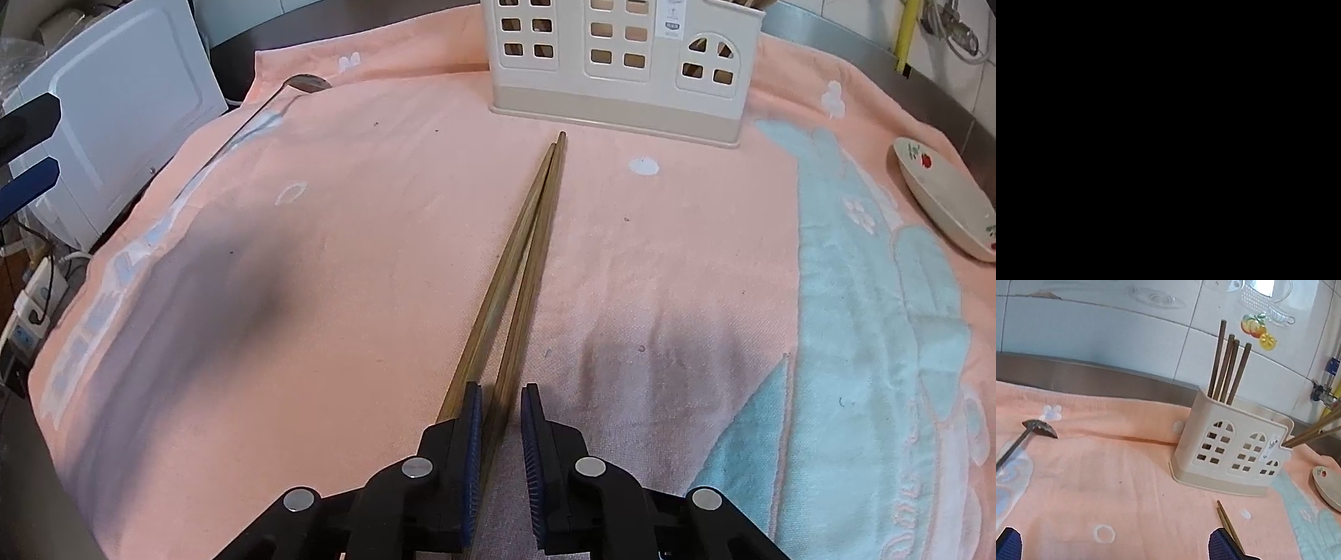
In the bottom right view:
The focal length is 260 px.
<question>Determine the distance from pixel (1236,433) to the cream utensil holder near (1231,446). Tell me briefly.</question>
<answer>The straight-line distance between pixel (1236,433) and the cream utensil holder near (1231,446) is 2.4 cm.</answer>
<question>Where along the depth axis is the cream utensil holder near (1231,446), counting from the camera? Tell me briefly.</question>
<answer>The cream utensil holder near (1231,446) lies at roughly 37.5 cm from the camera.</answer>
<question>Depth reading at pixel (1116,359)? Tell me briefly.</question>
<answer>The camera sees pixel (1116,359) at a depth of 45.1 cm.</answer>
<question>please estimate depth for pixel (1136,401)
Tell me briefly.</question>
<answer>From the viewpoint of this photo, pixel (1136,401) is 45.6 cm away.</answer>
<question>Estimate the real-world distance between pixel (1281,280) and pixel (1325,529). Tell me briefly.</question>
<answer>Going straight from pixel (1281,280) to pixel (1325,529) covers 50.7 cm.</answer>
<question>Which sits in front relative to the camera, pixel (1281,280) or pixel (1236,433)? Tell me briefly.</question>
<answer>Measured from the camera, the closer of pixel (1281,280) and pixel (1236,433) is pixel (1236,433).</answer>
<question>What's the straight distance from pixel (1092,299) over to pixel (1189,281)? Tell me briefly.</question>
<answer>The direct distance between pixel (1092,299) and pixel (1189,281) works out to 17.4 cm.</answer>
